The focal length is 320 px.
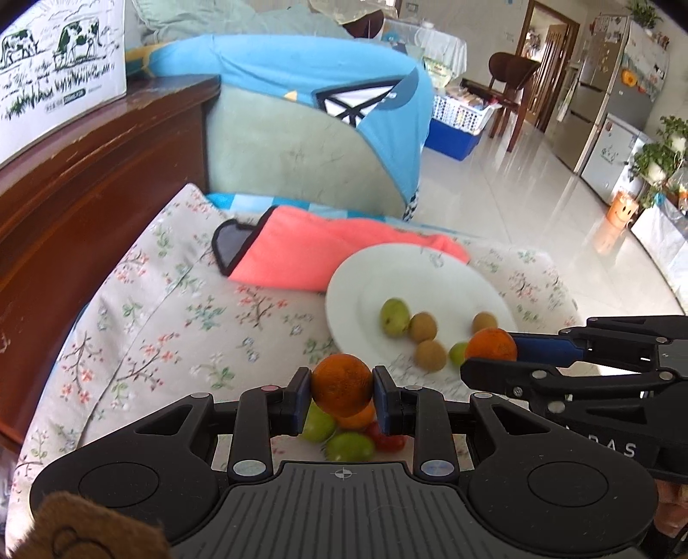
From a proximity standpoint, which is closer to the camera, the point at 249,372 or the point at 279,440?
the point at 279,440

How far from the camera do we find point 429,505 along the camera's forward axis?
5.0 cm

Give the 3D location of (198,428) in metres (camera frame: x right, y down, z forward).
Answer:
(-0.040, 0.036, 0.076)

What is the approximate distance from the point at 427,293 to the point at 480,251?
15.5cm

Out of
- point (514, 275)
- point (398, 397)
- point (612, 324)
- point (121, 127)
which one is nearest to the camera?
point (398, 397)

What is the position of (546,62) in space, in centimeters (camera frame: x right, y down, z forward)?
(299.8, -348.8, 307.3)

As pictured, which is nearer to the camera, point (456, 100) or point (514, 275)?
point (514, 275)

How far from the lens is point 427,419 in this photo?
8.2cm

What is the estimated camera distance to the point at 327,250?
13.51 inches

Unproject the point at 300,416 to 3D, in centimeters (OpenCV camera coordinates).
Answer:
(-1.5, 4.1, 10.4)

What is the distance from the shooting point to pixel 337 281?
317 mm

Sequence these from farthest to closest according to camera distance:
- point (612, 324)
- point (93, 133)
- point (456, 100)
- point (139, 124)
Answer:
1. point (456, 100)
2. point (139, 124)
3. point (93, 133)
4. point (612, 324)

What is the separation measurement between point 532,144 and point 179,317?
3.647 metres

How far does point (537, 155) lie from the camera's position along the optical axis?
239.3 centimetres

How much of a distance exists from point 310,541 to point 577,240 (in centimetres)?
182.3

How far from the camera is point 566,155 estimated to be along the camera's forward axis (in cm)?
241.3

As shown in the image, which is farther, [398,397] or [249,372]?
[249,372]

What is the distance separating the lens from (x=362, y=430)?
8.86 inches

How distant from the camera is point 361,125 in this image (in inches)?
14.81

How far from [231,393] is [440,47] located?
254.9 centimetres

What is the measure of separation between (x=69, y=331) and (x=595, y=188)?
3.184m

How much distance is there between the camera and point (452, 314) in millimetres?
330

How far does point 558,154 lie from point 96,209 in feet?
12.059
